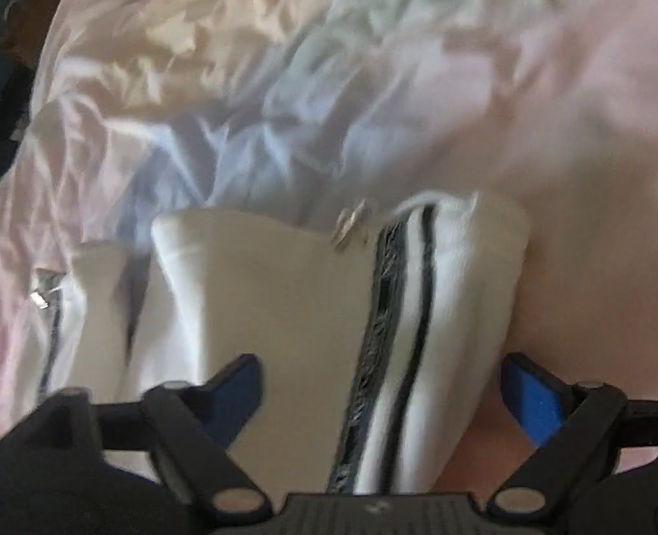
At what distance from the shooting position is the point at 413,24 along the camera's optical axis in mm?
253

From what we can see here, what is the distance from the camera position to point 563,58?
0.182m

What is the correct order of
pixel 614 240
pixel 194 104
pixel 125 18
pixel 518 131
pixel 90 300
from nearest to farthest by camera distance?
pixel 614 240 < pixel 518 131 < pixel 90 300 < pixel 194 104 < pixel 125 18

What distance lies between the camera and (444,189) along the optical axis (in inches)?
8.00

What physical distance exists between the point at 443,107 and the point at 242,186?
132 mm

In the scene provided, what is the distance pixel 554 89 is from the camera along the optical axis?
18.0 cm

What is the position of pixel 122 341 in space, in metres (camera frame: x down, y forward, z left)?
(0.044, 0.266, 0.123)

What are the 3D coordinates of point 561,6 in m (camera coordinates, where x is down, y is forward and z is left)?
(-0.128, 0.191, -0.111)

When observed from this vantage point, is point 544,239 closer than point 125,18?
Yes

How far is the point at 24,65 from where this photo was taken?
1.394 m

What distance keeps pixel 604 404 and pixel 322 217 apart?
0.184 meters

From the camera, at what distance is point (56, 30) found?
57.6cm

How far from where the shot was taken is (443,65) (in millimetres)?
227

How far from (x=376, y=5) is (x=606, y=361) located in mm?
256

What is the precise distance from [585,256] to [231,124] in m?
0.248

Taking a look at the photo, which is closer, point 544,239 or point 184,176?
point 544,239

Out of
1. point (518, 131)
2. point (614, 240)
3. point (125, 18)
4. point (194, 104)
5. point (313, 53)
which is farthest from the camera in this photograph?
point (125, 18)

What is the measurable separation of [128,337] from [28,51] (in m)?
1.442

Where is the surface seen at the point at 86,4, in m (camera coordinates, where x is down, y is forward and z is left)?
(-0.361, 0.546, 0.354)

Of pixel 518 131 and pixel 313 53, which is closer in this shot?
pixel 518 131

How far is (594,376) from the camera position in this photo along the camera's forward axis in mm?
134

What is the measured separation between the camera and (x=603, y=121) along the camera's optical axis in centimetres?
16.0

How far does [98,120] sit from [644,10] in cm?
48.0
